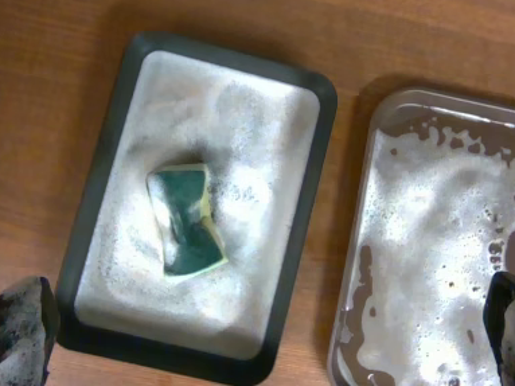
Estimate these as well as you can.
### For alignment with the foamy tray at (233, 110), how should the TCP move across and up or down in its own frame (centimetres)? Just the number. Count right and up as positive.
[-3.8, -7.9]

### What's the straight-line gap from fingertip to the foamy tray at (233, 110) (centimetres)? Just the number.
32.4

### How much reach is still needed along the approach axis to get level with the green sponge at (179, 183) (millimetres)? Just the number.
245

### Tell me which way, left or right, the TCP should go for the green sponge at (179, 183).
left

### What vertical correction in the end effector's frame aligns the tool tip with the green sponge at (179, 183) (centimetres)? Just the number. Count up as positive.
-11.8

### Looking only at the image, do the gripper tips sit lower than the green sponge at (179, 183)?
yes

